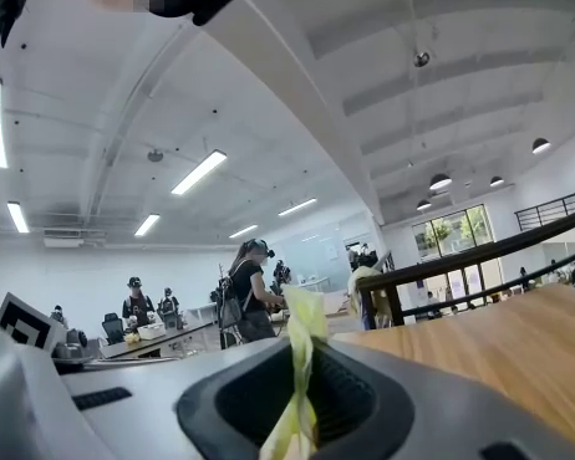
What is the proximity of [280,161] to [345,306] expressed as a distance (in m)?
3.610

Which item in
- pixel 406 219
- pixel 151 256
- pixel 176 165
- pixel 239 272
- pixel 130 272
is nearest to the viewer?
pixel 239 272

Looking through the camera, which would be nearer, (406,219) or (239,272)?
(239,272)

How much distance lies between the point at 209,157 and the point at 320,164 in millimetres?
3072

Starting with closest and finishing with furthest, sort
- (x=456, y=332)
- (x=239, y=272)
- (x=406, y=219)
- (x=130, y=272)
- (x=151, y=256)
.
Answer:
(x=456, y=332) → (x=239, y=272) → (x=130, y=272) → (x=151, y=256) → (x=406, y=219)

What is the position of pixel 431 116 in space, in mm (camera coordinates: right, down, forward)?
(2912, -2454, 3004)

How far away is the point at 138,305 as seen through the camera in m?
2.164

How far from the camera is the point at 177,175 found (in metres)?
3.681

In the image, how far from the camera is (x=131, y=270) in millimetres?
4154

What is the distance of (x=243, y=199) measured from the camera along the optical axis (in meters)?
5.488

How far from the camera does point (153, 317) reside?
2121 millimetres

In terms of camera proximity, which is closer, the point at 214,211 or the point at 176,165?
the point at 176,165

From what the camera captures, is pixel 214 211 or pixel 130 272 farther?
pixel 214 211

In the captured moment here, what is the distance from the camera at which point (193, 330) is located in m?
2.018

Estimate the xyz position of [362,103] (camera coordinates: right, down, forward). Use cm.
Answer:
(123.2, -217.9, 277.3)

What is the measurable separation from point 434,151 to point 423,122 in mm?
1275

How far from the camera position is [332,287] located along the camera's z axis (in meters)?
4.975

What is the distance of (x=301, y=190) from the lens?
5765 millimetres

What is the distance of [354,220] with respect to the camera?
5528 millimetres

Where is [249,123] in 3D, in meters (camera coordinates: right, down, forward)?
(-0.641, -1.764, 2.930)

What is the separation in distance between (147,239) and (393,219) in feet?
25.043

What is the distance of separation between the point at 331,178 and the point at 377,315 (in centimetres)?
491.0

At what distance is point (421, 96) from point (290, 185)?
12.551 ft
